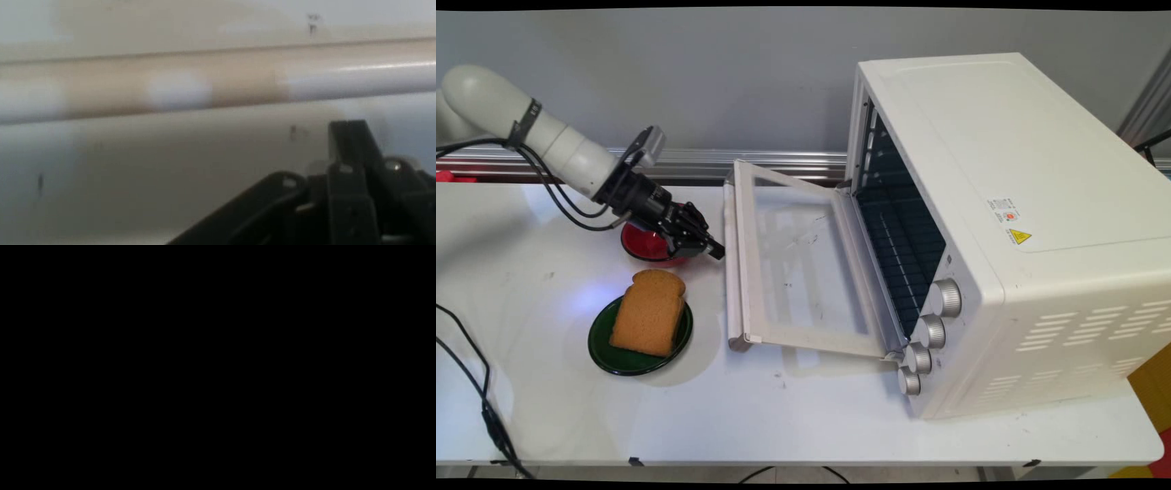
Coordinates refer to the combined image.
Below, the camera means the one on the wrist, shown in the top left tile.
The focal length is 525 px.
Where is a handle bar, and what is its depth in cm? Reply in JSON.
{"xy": [236, 81], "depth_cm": 17.2}
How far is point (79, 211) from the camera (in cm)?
27.7
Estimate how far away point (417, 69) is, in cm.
18.2
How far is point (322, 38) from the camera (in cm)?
34.7
